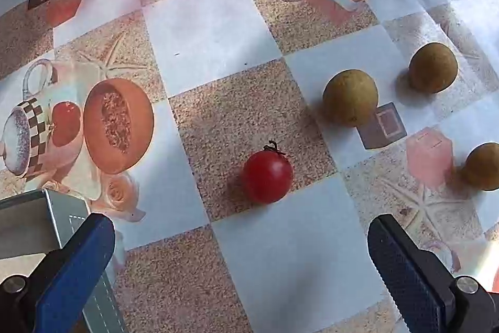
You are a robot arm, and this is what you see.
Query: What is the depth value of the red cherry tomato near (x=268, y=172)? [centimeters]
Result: 13 cm
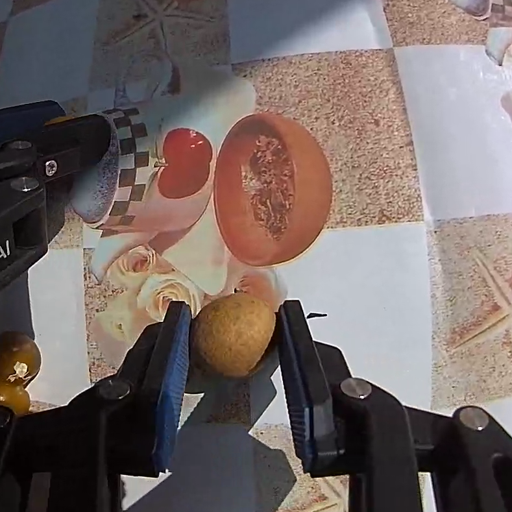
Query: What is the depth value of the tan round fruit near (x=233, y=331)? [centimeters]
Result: 11 cm
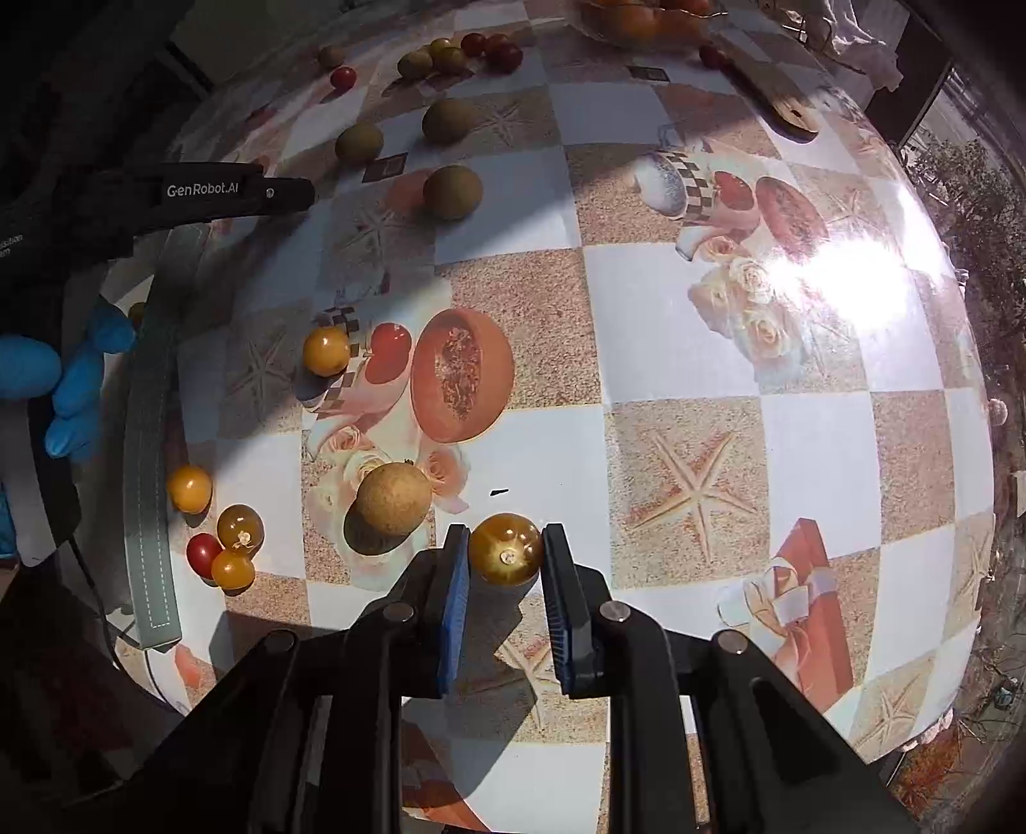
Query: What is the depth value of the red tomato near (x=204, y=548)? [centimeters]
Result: 15 cm
